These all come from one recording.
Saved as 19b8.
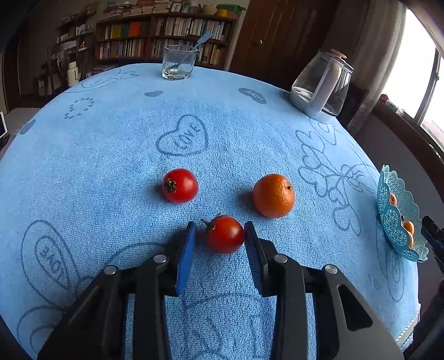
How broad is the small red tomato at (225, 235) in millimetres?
26
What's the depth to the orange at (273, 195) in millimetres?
134
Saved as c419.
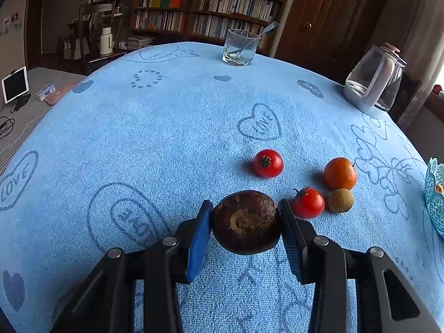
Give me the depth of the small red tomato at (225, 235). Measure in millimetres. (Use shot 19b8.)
109
